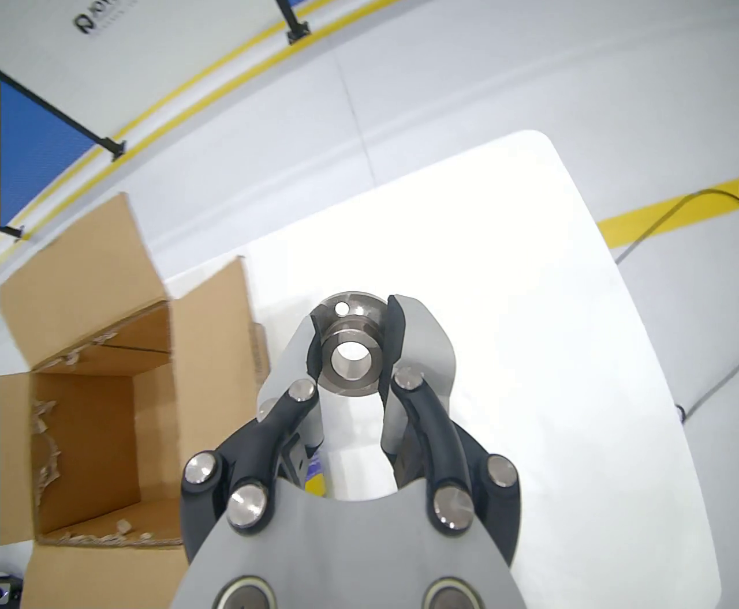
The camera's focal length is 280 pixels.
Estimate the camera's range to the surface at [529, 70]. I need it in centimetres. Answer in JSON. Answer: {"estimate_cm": 98}
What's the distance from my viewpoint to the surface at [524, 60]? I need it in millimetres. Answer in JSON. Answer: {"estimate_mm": 996}
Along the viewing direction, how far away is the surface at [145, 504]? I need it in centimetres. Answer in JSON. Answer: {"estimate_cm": 41}
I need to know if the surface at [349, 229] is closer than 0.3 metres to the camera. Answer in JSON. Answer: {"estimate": false}
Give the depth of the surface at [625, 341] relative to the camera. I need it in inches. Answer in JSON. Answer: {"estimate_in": 11}
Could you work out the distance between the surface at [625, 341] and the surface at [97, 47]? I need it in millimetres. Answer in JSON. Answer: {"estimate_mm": 2325}
